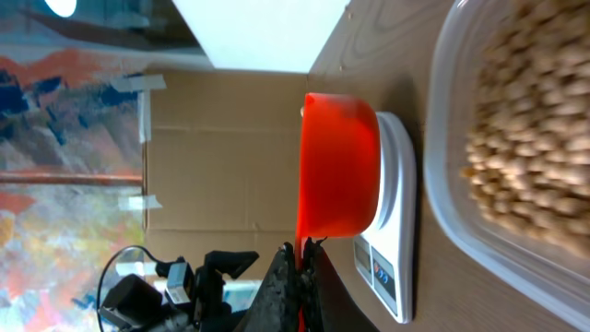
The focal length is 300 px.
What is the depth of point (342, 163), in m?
0.095
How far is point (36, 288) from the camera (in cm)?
112.0
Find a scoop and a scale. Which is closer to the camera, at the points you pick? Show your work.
Scoop: at (341, 147), depth ~ 9.7 cm
Scale: at (383, 244), depth ~ 32.9 cm
Depths: 9.7 < 32.9
Closer: scoop
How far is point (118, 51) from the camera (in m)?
1.104
